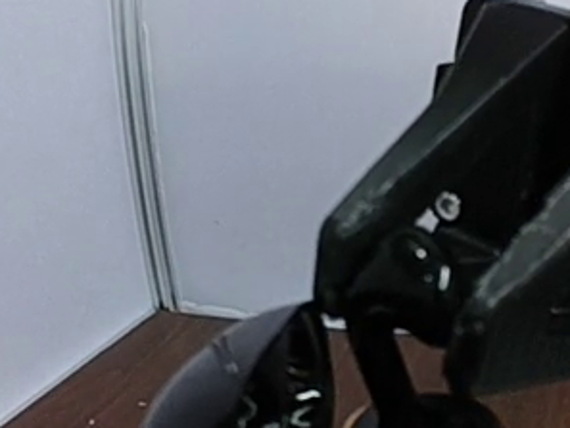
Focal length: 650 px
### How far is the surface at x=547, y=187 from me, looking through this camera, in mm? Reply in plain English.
Along the camera's viewing axis, the surface at x=547, y=187 is 133 mm out.

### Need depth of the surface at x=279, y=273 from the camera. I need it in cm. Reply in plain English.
Measured from the camera, the surface at x=279, y=273 is 87.4 cm away.

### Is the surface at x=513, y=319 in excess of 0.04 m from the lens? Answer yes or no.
yes

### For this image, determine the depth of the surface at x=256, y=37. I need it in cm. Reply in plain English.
In camera coordinates, the surface at x=256, y=37 has a depth of 79.6 cm.

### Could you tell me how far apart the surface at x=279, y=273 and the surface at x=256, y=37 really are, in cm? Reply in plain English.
Measured in 3D, the distance from the surface at x=279, y=273 to the surface at x=256, y=37 is 31.2 cm.

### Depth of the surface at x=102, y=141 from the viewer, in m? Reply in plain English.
The depth of the surface at x=102, y=141 is 0.850 m.

